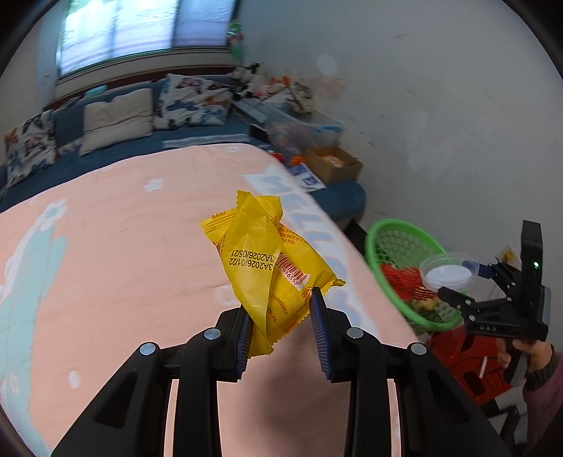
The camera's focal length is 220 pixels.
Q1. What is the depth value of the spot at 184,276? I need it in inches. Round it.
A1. ~10 in

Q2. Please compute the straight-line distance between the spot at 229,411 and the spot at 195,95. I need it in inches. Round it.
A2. ~71 in

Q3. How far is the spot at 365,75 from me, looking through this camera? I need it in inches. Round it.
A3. ~33 in

